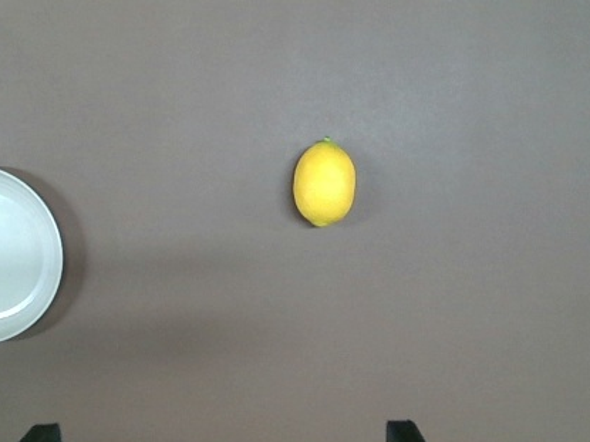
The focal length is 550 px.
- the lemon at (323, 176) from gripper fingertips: 414 mm
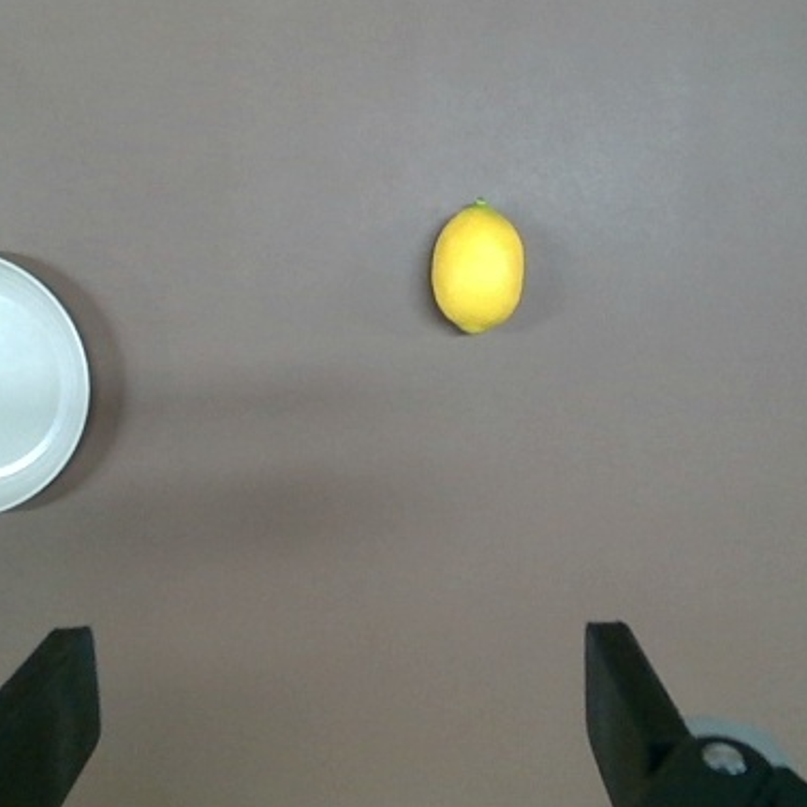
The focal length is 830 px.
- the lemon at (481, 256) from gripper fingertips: 419 mm
